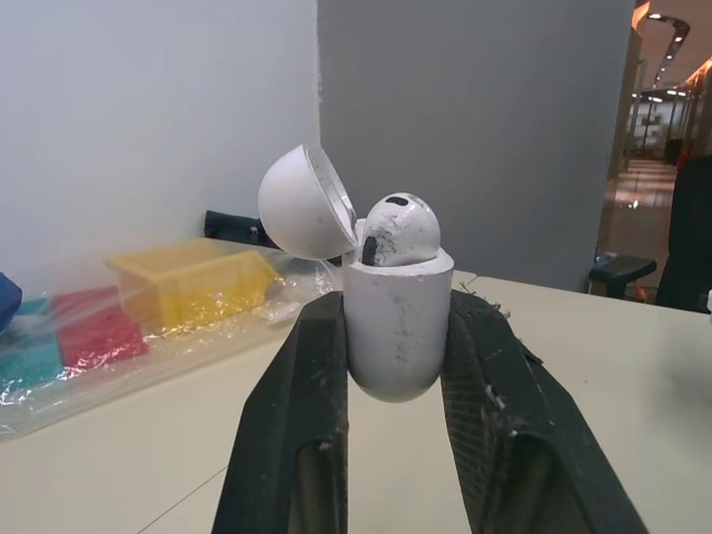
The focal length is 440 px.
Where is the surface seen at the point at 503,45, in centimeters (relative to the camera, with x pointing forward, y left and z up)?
(80.1, -27.5, 41.5)

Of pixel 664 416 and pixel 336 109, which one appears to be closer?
pixel 664 416

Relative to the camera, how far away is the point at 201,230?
0.77 meters

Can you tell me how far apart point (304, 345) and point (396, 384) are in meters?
0.02

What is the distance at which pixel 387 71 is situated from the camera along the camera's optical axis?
2.835 ft

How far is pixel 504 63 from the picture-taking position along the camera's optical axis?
811 millimetres

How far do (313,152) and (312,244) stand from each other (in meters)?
0.02

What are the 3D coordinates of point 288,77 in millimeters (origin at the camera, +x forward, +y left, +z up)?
(855, 129, 377)

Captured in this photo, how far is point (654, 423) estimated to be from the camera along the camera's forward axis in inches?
13.55

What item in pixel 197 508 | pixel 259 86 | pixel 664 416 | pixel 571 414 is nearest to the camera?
pixel 571 414

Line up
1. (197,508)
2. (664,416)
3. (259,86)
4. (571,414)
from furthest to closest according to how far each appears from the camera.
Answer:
(259,86) > (664,416) > (197,508) > (571,414)

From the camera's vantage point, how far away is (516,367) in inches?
2.63

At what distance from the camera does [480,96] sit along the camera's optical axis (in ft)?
2.71

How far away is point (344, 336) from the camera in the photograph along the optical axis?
0.256 feet

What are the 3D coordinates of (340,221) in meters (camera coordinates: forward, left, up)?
(0.077, 0.002, 0.008)

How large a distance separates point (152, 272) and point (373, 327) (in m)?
0.47

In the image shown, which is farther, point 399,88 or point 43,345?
point 399,88

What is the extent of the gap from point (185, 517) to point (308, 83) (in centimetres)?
83.6

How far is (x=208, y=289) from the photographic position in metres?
0.50

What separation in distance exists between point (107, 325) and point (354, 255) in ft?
1.39

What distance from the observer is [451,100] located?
2.751ft

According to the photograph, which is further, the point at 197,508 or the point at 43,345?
the point at 43,345

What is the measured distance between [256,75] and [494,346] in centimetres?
83.7
